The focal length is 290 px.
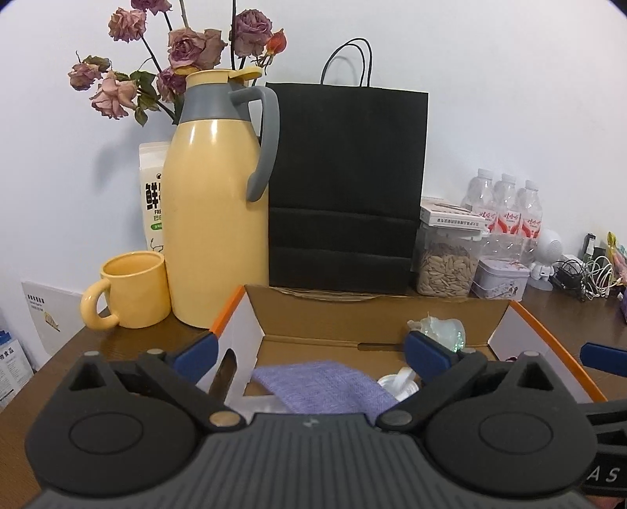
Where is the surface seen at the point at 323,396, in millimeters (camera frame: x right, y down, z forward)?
(10, 109, 219)

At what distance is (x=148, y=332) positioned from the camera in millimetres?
327

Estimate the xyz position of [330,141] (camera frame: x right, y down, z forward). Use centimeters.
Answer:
(2.7, -18.2, 41.5)

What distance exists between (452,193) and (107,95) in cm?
62.0

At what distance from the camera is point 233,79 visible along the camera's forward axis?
281mm

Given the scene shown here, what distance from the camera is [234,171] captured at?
300mm

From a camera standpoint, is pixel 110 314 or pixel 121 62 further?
pixel 121 62

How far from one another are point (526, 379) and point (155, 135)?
0.677m

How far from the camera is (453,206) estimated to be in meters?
0.447

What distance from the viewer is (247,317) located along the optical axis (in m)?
0.302

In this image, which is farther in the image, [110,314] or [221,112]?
[110,314]

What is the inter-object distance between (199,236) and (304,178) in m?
0.197

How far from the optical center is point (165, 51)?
0.445 meters

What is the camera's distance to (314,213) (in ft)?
1.471

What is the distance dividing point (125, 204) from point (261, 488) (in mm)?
705

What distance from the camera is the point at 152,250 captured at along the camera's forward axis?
40.4cm

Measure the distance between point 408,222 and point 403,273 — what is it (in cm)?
8.5

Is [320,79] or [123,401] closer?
[123,401]

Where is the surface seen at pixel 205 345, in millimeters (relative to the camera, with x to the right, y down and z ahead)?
(-48, 38, 123)

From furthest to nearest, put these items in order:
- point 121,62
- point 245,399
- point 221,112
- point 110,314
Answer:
point 121,62 > point 110,314 > point 221,112 > point 245,399

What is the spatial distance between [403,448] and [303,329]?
285 millimetres

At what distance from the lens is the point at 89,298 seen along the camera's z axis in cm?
27.1

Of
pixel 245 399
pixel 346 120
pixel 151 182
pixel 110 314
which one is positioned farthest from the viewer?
pixel 346 120
